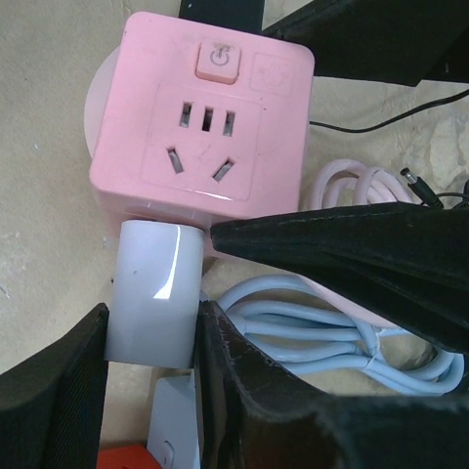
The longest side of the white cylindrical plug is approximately 1.6 in.
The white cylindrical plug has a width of 1.0 in.
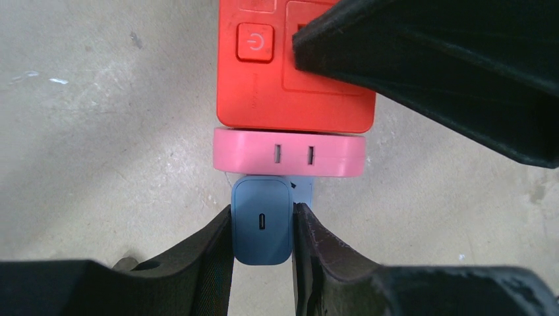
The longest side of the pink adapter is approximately 2.4 in.
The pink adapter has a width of 0.6 in.
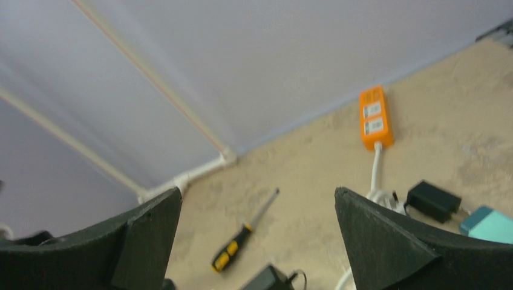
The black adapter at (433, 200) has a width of 1.4 in.
